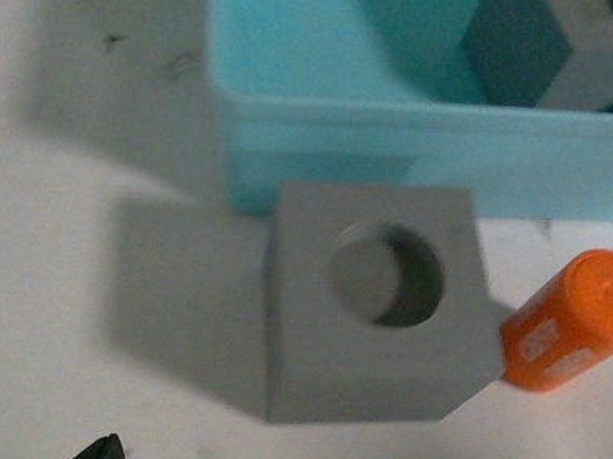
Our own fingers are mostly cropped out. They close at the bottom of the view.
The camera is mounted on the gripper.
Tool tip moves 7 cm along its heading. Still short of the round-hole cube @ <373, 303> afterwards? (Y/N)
Y
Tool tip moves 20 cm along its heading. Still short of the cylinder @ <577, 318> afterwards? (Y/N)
N
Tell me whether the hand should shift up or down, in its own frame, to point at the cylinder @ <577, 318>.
down
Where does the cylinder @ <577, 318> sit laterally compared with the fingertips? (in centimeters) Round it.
right 11
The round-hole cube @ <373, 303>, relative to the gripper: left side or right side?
right
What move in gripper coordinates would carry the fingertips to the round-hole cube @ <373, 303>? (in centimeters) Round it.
right 2 / down 6 / forward 16
